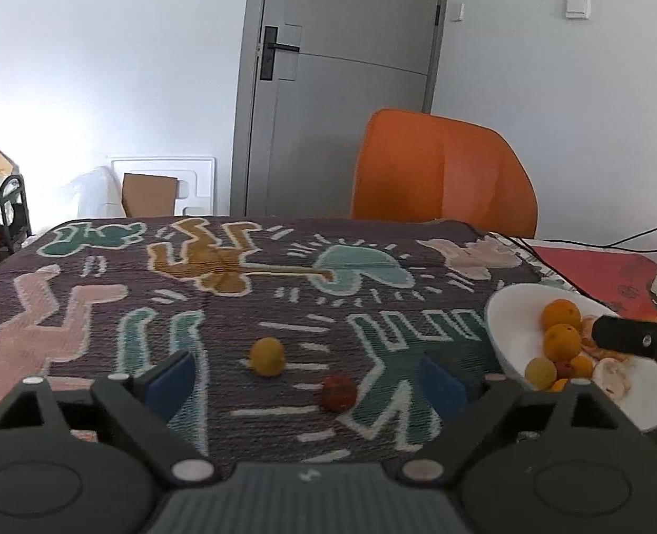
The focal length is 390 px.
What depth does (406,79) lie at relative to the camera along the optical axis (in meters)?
1.633

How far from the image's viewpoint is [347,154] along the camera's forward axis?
1.737m

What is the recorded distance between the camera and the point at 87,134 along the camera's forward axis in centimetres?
137.9

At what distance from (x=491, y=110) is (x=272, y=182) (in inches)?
38.59

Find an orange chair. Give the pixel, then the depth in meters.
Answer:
(440, 174), 0.845 meters

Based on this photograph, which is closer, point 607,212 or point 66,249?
point 66,249

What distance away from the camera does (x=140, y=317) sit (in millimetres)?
293

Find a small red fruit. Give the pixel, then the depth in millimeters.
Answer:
(339, 392), 241 millimeters

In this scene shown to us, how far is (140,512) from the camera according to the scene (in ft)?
0.148

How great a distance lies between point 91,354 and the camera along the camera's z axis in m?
0.245

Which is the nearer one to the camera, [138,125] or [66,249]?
[66,249]

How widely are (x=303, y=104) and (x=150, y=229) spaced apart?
131.6 centimetres

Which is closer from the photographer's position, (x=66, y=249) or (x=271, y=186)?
(x=66, y=249)

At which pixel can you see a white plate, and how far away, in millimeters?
(509, 333), 315 millimeters

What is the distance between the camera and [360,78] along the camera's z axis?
1.584 meters

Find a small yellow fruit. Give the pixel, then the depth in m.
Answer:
(266, 356), 0.258 m

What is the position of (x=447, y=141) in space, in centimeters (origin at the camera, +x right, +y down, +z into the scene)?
(27.7, -28.7, 84.3)

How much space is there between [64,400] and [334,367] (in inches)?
8.79

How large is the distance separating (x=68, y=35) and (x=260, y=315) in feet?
5.434

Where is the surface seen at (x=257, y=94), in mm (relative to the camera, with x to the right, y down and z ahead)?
(-289, -724, 1508)

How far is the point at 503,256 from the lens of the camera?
506 millimetres

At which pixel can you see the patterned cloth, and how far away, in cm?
[207, 300], 32.8 cm
